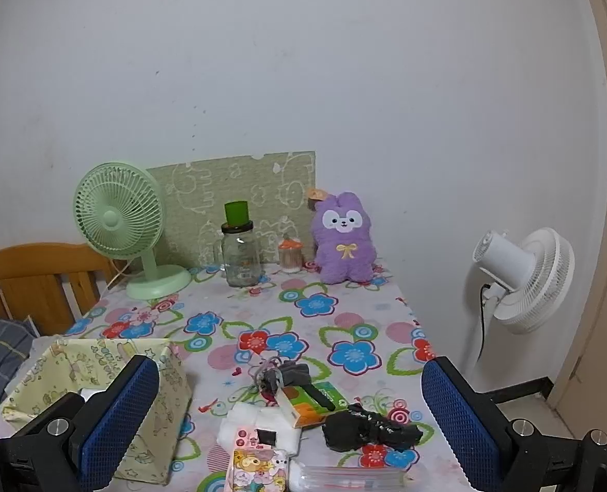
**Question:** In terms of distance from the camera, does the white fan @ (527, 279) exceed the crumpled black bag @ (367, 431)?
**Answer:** yes

